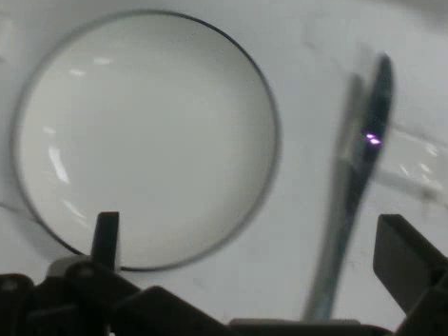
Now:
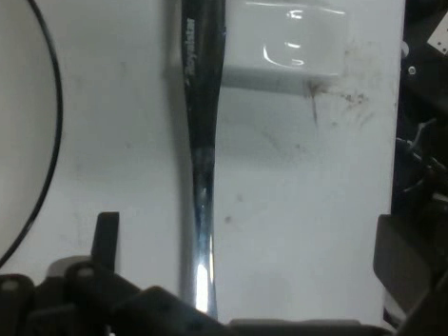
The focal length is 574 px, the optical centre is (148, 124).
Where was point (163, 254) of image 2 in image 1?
[307, 276]
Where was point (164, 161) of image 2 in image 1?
[321, 217]
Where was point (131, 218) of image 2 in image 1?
[292, 247]
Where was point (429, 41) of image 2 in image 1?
out of view
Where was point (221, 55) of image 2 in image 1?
[376, 161]
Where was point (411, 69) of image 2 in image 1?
out of view
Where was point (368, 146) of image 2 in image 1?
out of view
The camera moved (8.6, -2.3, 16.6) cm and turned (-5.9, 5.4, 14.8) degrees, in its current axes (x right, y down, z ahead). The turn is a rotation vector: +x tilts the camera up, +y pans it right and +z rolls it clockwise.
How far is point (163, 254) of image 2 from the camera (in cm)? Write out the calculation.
Same point in image 1: (307, 276)
Lens distortion: small
Corrected for the turn = (307, 276) rotated by (5.9, -5.4, -14.8) degrees = (273, 175)
Disparity in x = 273 - 163 = 110 px
Pixels from centre = 273 - 148 = 125 px
Depth = (focal length * move right - pixels from centre * move ahead) / disparity = (574 * 8.6 - 125 * 16.6) / 110 = (4936.4 - 2075) / 110 = 2861.4 / 110 = 26.0 cm
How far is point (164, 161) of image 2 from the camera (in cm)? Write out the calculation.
Same point in image 1: (321, 217)
Lens distortion: small
Corrected for the turn = (321, 217) rotated by (5.9, -5.4, -14.8) degrees = (273, 117)
Disparity in x = 273 - 164 = 109 px
Pixels from centre = 273 - 148 = 125 px
Depth = (focal length * move right - pixels from centre * move ahead) / disparity = (574 * 8.6 - 125 * 16.6) / 109 = (4936.4 - 2075) / 109 = 2861.4 / 109 = 26.3 cm
